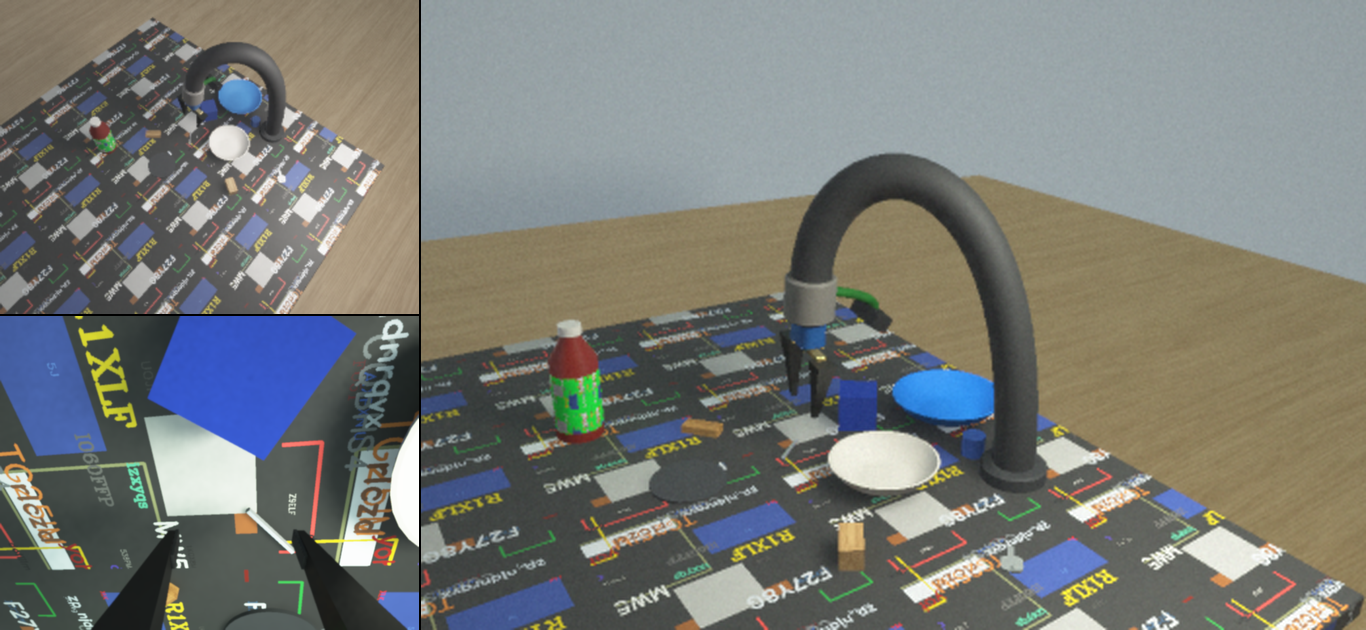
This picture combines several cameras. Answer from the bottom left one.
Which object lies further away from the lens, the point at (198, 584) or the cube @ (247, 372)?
The point at (198, 584).
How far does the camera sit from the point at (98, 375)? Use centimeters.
About 15.1 cm.
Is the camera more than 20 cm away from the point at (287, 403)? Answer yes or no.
No.
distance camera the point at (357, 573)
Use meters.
About 0.212 m.
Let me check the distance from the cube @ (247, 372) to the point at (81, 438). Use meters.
About 0.128 m.
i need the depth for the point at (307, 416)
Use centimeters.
About 15.3 cm.
